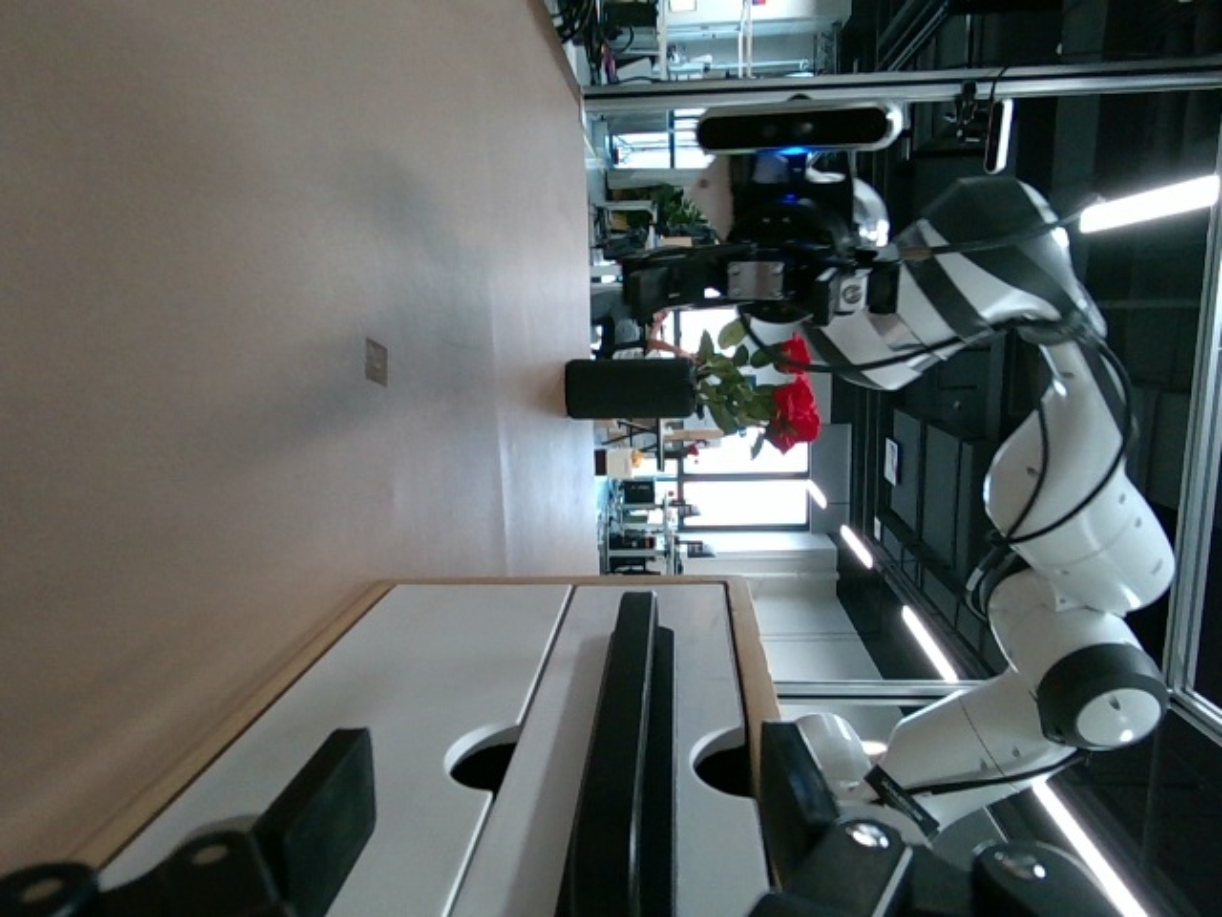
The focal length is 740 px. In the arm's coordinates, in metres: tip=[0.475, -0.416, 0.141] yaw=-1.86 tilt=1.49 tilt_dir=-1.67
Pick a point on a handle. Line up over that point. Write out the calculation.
Handle: at (631, 736)
Going straight down, the gripper lands: left of the image
Gap right in the image ≈ 0.047 m
Gap up in the image ≈ -0.010 m
Image right, in the arm's axes = (cos(yaw), sin(yaw)) = (cos(-1.86), sin(-1.86)) = (-0.285, -0.958)
Image up, in the arm's axes = (-sin(yaw), cos(yaw)) = (0.958, -0.285)
Move = gap right · image right + gap up · image up = 0.047 · (-0.285, -0.958) + (-0.010) · (0.958, -0.285) = (-0.023, -0.042) m
Target = tip + move = (0.475, -0.416) + (-0.023, -0.042) = (0.452, -0.458) m
Length of the move = √((-0.023)² + (-0.042)²) = 0.048 m
Lined up before moving (within 0.02 m)? 0.048 ≥ 0.02, so no
